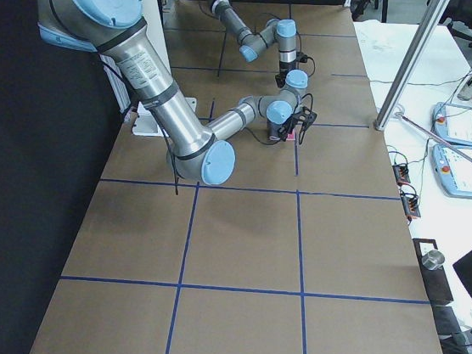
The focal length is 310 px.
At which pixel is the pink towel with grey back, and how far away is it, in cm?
(292, 136), 139.7 cm
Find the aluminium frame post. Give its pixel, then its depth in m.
(432, 15), 1.026 m
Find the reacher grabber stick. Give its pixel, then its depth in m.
(399, 110), 1.649 m
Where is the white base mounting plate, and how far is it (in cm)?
(143, 124), 142.4 cm
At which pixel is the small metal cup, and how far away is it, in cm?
(434, 260), 107.9 cm
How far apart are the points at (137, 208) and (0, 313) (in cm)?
50.9
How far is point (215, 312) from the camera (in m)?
0.970
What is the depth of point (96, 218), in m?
1.160
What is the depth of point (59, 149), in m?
1.118
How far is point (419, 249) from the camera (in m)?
1.118
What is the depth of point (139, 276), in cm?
103.5
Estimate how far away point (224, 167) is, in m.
0.823
